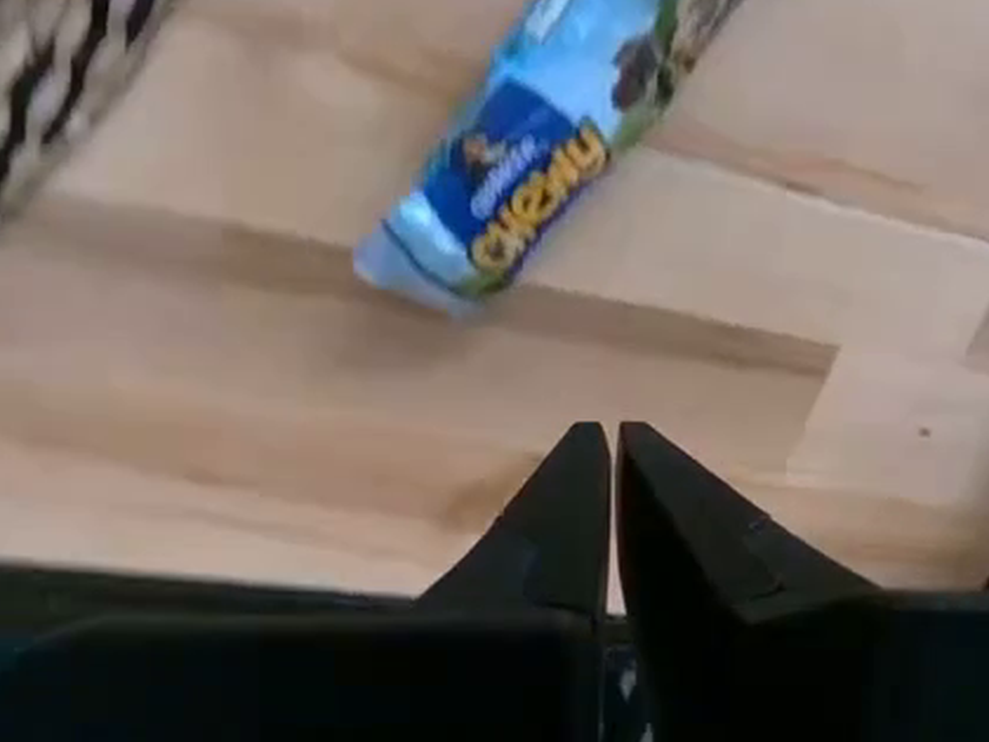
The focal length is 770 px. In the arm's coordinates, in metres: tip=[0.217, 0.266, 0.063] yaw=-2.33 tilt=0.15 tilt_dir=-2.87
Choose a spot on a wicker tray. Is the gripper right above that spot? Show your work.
Wicker tray: pixel (48, 10)
Spot straight below the gripper: (537, 256)
Gap right in the picture ≈ -0.092 m
Gap up in the picture ≈ 0.056 m
Picture right, in the arm's axes = (cos(yaw), sin(yaw)) = (cos(-2.33), sin(-2.33)) = (-0.688, -0.725)
Picture up, in the arm's axes = (-sin(yaw), cos(yaw)) = (0.725, -0.688)
Move = gap right × picture right + gap up × picture up = -0.092 × (-0.688, -0.725) + 0.056 × (0.725, -0.688) = (0.104, 0.028) m
Target = tip + move = (0.217, 0.266) + (0.104, 0.028) = (0.321, 0.294) m
Distance to move = √(0.104² + 0.028²) = 0.108 m
Lined up (within 0.02 m)? 0.108 ≥ 0.02, so no
